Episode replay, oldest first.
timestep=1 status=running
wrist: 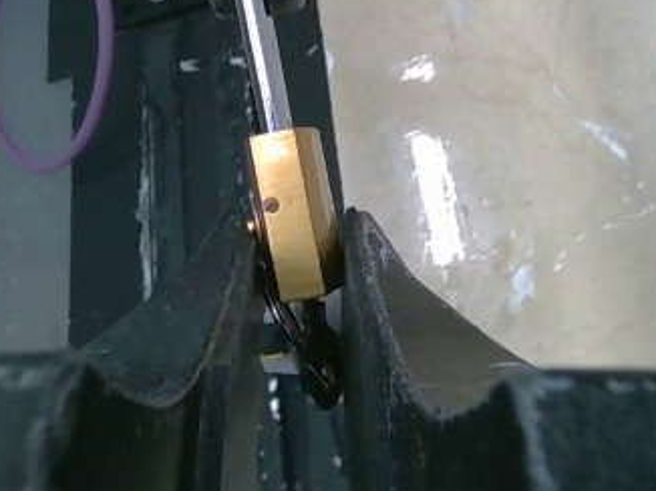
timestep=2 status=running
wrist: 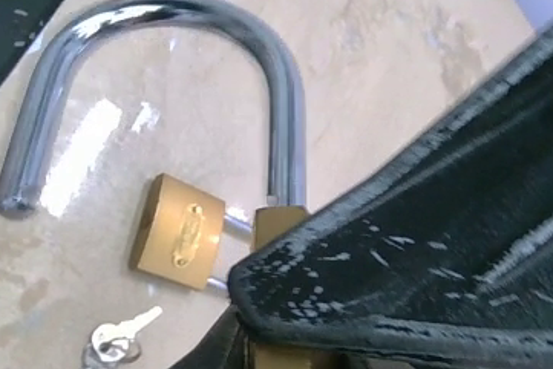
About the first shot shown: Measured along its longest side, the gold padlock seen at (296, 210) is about 2.6 cm.
